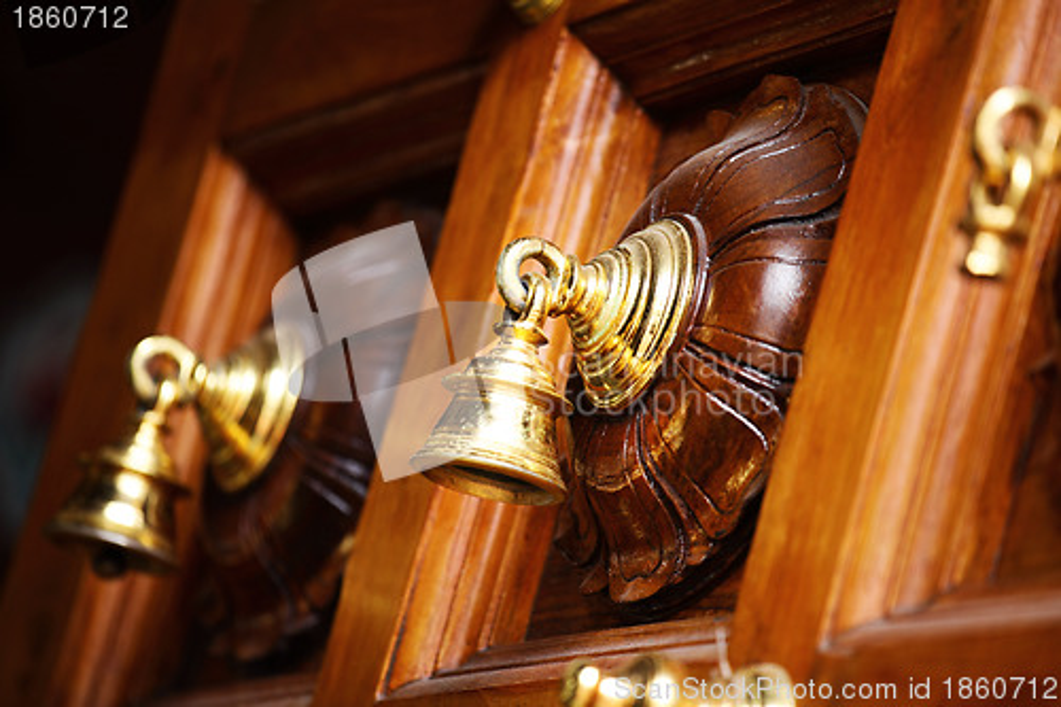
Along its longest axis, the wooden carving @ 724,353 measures 14.5 cm.
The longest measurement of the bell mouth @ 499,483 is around 3.7 cm.
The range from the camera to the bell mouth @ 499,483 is 58.0 cm.
